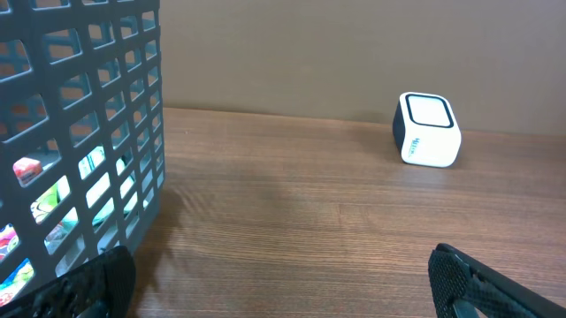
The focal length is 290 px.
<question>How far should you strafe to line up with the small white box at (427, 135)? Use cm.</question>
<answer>For the fingers to line up with the small white box at (427, 135), the hand should shift 23.1 centimeters right.</answer>
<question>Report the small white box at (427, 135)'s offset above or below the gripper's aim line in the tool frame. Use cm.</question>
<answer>The TCP, moving up or down in the end effector's frame to center on the small white box at (427, 135), needs to go 9.6 centimeters down.</answer>
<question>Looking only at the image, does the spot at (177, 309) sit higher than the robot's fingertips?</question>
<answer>No.</answer>
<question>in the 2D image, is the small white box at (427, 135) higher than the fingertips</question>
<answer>Yes.</answer>
